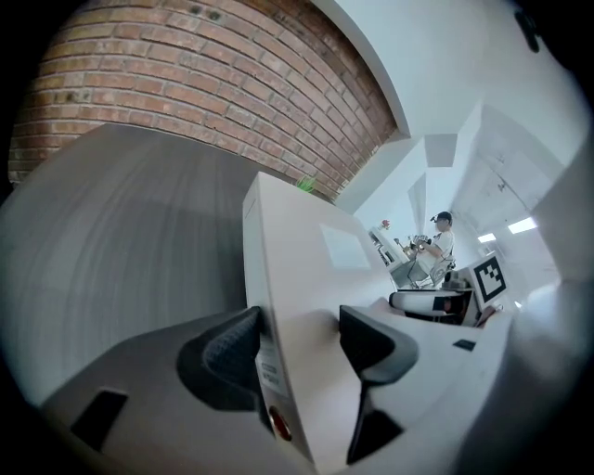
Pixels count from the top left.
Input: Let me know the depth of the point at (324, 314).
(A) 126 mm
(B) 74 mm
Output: B
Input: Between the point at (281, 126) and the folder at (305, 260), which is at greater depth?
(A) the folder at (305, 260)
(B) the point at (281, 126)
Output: B
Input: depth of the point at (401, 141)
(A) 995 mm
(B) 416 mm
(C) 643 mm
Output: C
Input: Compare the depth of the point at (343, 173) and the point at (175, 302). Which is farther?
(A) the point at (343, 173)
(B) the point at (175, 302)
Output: A
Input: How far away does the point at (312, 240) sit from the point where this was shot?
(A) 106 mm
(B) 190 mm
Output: A
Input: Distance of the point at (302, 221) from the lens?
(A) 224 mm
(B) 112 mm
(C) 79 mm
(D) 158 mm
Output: B
